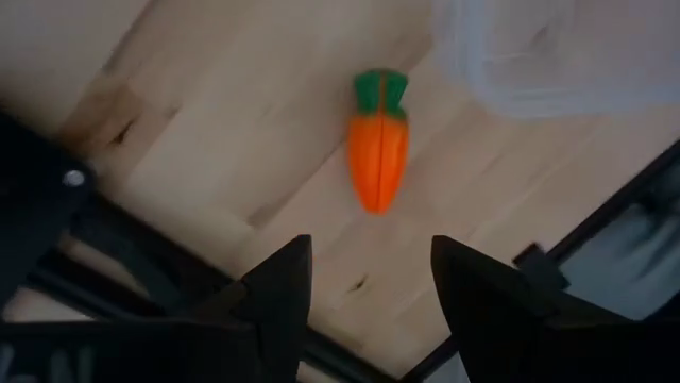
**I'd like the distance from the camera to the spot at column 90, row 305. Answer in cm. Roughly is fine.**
23 centimeters.

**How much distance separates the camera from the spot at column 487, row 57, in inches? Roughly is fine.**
Around 9 inches.

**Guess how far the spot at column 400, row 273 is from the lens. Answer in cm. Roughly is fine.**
Estimated at 29 centimeters.

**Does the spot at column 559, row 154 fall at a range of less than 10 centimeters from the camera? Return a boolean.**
False

